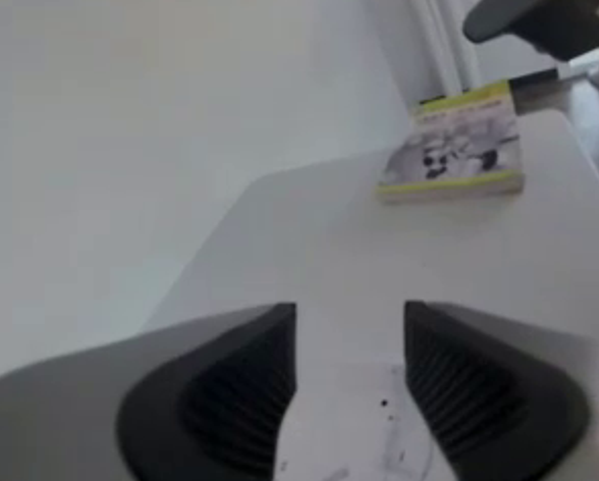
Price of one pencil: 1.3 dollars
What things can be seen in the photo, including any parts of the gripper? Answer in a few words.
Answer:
a book, black gripper fingers, a white table
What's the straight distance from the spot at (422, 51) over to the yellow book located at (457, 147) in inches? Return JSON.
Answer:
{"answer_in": 65.0}
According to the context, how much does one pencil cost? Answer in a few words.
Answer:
1.3 dollars
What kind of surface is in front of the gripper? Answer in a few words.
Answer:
a white tabletop
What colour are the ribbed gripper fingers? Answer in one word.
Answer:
black
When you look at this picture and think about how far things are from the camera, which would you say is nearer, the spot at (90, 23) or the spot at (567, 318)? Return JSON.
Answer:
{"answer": "spot at (567, 318)"}
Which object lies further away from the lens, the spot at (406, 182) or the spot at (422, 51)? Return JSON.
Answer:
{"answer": "spot at (422, 51)"}
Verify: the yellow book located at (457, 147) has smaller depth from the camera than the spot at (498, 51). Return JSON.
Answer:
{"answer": true}
